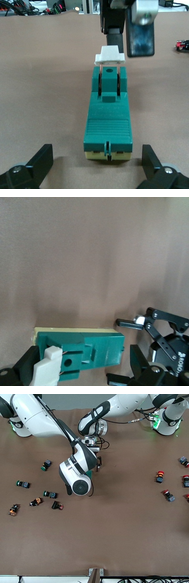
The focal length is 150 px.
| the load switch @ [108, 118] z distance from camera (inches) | 6 |
